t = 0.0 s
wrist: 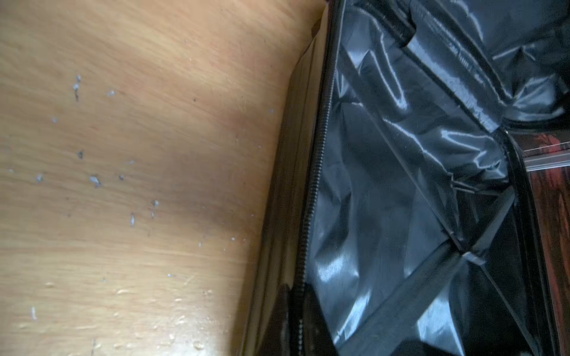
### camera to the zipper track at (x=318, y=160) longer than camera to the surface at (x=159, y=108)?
No.

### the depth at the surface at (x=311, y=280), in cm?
Around 20.0 cm.

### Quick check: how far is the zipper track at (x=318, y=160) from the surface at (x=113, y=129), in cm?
15.2 cm

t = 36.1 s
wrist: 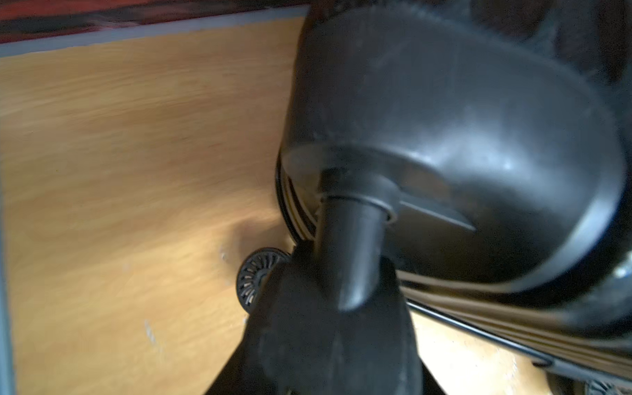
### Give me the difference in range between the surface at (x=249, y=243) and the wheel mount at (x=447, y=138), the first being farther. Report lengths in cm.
The surface at (x=249, y=243) is farther by 18.7 cm.

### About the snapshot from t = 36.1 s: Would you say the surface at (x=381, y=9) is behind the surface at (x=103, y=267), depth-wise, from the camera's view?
No.

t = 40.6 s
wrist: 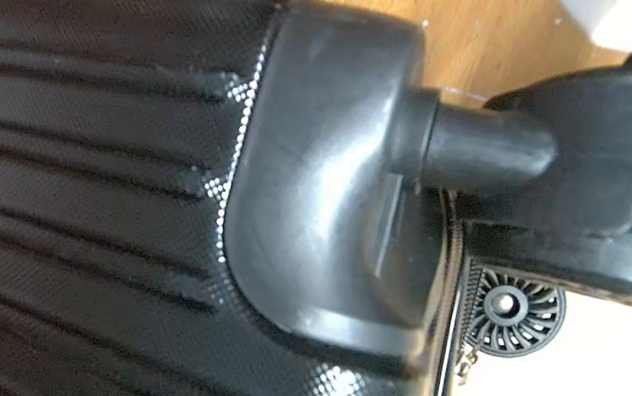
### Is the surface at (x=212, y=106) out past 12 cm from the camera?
No.

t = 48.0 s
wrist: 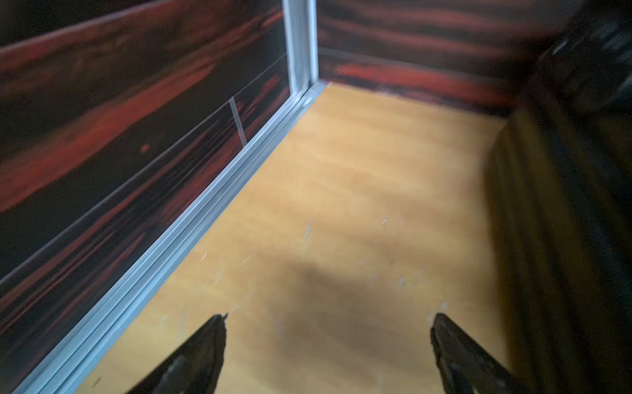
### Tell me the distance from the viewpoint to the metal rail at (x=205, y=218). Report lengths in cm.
The depth is 27.7 cm.

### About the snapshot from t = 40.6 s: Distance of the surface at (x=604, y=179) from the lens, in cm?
Approximately 9.7 cm.

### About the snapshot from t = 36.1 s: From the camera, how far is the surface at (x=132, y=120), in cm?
24.7 cm or so.

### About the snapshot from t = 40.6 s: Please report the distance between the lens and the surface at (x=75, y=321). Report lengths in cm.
Somewhere near 8.8 cm.

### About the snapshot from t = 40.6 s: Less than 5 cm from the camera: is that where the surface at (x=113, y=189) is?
No.

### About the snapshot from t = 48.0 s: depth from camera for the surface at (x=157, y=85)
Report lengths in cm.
About 21.8 cm from the camera.

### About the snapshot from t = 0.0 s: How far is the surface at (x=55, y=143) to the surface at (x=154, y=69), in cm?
Straight line: 8.4 cm.

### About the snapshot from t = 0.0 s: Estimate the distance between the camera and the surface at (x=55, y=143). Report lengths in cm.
Roughly 12.9 cm.

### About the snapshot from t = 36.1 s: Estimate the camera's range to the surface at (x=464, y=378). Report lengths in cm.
The depth is 24.6 cm.

